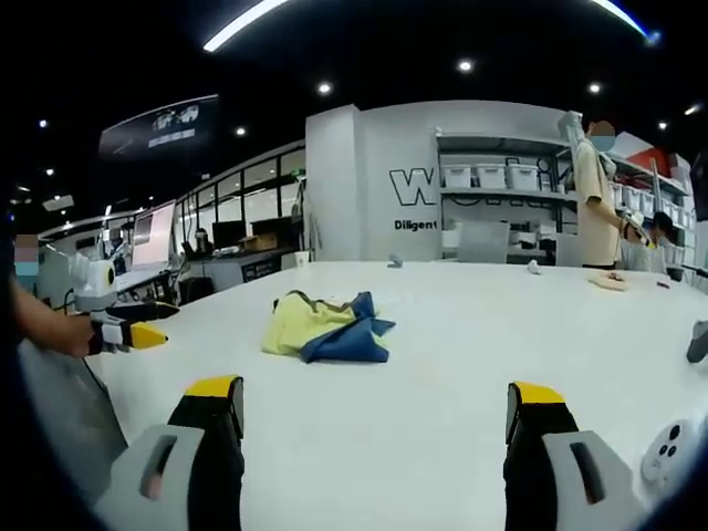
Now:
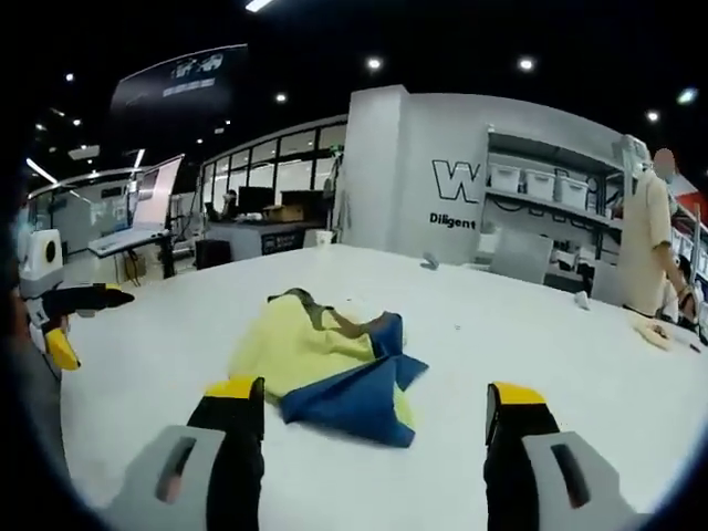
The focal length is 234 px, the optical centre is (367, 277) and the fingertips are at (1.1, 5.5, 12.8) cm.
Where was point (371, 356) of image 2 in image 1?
[354, 318]
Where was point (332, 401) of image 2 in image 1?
[332, 342]
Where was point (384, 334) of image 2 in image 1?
[360, 303]
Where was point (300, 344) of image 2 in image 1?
[307, 320]
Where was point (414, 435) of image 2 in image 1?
[388, 354]
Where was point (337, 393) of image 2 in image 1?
[335, 338]
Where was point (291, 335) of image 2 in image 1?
[299, 316]
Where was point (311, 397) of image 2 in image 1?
[319, 343]
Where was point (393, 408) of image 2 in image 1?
[372, 339]
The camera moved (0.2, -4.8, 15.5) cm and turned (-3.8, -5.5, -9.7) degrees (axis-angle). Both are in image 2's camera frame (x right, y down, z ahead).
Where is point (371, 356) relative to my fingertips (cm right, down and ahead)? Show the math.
Match in image 1: (354, 318)
Lens distortion: small
With the camera's turn undone = (354, 318) rotated by (3.8, 5.5, 9.7) degrees = (371, 301)
Shift in y = 301 - 356 = -55 px
Pixels from centre = 301 - 277 = 24 px
Depth = (focal length * move down - pixels from centre * move ahead) / shift = (234 * (-4.8) - 24 * 15.5) / (-55) = (-1123.2 - 372) / (-55) = -1495.2 / (-55) = 27.2 cm
Right of the camera: about 0.5 cm
Down from the camera: about 9.5 cm
Offset = (right, down, depth) - fingertips = (0.5, 9.5, 27.2) - (1.1, 5.5, 12.8) = (-0.6, 4.0, 14.4) cm
Between the fingers? no
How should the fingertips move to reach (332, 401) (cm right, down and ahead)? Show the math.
Match in image 1: (332, 342)
Lens distortion: too large to triangulate
Depth: about 19.5 cm
Right of the camera: about -3.3 cm
Down from the camera: about 11.5 cm
Offset = (right, down, depth) - fingertips = (-3.3, 11.5, 19.5) - (1.1, 5.5, 12.8) = (-4.4, 6.0, 6.7) cm
Between the fingers? no
